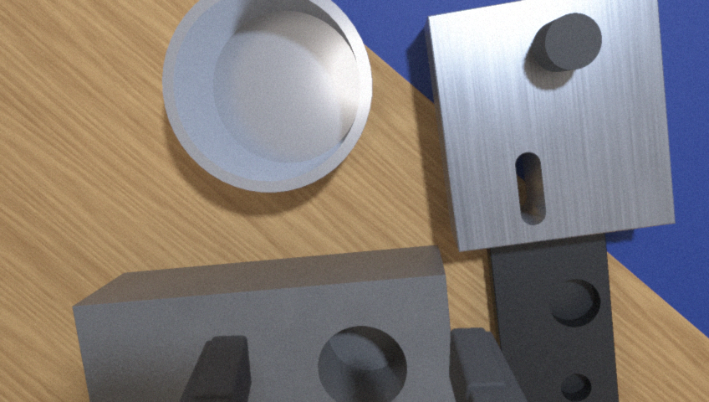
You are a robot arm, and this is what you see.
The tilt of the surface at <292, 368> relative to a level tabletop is 0°.
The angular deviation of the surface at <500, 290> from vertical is 90°.
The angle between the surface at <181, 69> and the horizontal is 89°.
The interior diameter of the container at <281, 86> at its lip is 8 centimetres.
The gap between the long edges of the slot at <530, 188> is 1 centimetre.
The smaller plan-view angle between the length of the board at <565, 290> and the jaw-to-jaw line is 84°.
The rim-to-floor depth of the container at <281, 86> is 5 centimetres.
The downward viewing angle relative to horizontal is 80°.
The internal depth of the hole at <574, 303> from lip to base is 1 centimetre.
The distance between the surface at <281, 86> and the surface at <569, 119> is 14 centimetres.
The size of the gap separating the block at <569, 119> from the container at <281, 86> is 3 centimetres.
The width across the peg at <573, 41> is 2 centimetres.
